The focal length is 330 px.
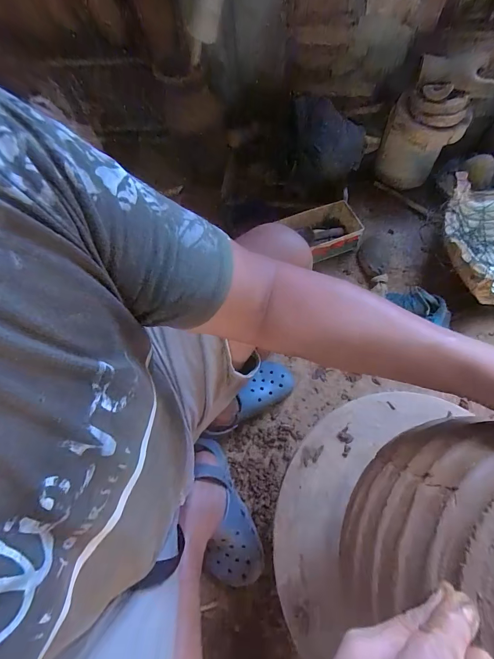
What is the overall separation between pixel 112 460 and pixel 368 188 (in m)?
1.106

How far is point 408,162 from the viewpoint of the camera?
897mm

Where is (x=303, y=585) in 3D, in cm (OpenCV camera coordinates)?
(7.9, 33.1, 45.0)

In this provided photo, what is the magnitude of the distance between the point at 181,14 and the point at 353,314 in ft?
2.106

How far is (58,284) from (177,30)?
731mm

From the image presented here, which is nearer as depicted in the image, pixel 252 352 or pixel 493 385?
pixel 493 385

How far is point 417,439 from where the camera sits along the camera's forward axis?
12.57 inches

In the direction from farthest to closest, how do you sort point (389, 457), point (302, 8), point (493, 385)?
point (302, 8), point (389, 457), point (493, 385)

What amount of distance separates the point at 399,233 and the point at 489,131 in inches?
16.60

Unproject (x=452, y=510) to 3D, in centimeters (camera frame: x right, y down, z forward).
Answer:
(14.7, 12.6, 23.0)

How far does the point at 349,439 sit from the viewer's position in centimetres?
50.5

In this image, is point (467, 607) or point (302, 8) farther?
point (302, 8)

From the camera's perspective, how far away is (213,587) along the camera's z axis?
68.3 centimetres

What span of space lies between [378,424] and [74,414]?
1.442ft

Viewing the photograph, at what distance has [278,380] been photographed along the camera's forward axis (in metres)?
0.769

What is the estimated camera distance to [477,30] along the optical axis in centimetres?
74.2

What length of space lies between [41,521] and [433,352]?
0.304 meters

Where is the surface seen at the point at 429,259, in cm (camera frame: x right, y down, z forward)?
(52.5, -20.4, 87.2)

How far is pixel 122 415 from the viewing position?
25.6 cm

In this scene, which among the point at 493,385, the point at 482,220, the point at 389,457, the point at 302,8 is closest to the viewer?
the point at 493,385

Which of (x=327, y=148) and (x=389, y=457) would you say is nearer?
(x=389, y=457)

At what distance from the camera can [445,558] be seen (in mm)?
216

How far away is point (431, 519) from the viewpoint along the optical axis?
0.241 meters
